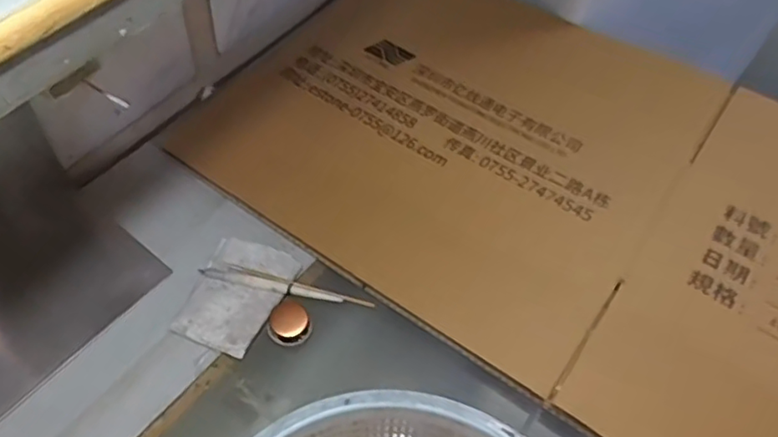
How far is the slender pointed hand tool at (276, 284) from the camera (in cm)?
54.8
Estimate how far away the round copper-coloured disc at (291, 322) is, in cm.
52.3
